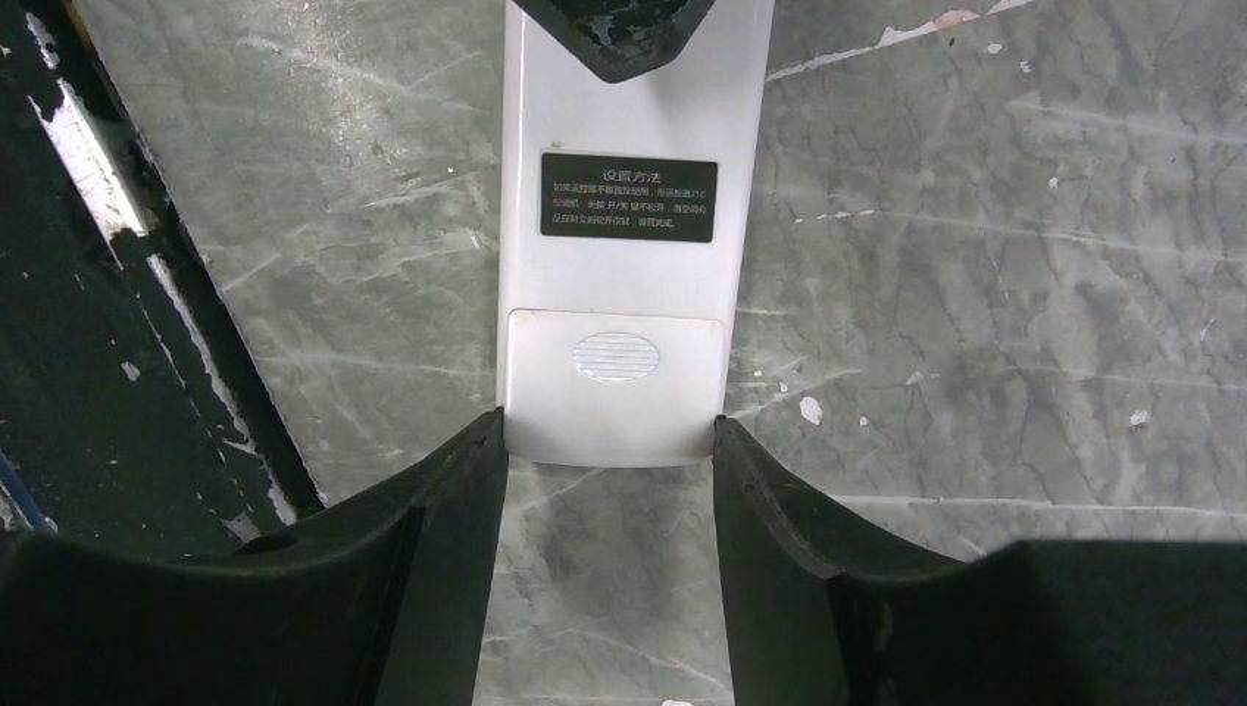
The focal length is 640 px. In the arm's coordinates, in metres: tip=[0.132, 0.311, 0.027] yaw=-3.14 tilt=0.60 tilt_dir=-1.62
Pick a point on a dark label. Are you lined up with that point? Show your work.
Dark label: pixel (612, 197)
Spot straight below the gripper: (610, 430)
Error right in the image ≈ 0.001 m
Error up in the image ≈ 0.053 m
Image right, in the arm's axes = (cos(yaw), sin(yaw)) = (cos(-3.14), sin(-3.14)) = (-1.000, -0.002)
Image up, in the arm's axes = (-sin(yaw), cos(yaw)) = (0.002, -1.000)
Move = error right * image right + error up * image up = 0.001 * (-1.000, -0.002) + 0.053 * (0.002, -1.000) = (-0.001, -0.053) m
New position = tip + move = (0.132, 0.311) + (-0.001, -0.053) = (0.131, 0.258) m
Length of the move = sqrt((-0.001)^2 + (-0.053)^2) = 0.053 m
Lined up (within 0.02 m)? 0.053 >= 0.02, so no
